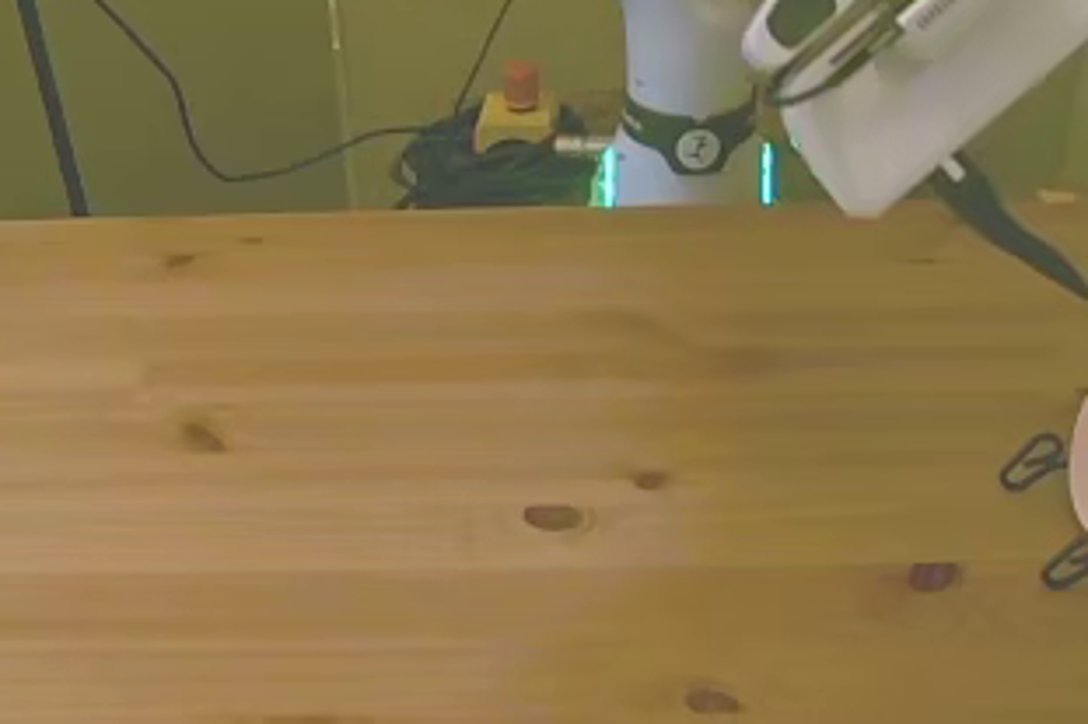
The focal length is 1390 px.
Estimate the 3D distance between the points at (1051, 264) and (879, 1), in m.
0.14
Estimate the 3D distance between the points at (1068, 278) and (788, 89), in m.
0.15
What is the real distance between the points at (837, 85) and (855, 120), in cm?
1.7
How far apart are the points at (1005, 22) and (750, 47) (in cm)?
11.0
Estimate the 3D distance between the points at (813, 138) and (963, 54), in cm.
7.3
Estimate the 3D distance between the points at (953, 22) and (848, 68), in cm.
4.8
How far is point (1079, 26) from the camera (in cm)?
59.6
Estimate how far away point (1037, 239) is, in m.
0.62
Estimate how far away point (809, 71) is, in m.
0.61
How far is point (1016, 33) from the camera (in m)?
0.60
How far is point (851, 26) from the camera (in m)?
0.60
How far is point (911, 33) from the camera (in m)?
0.61
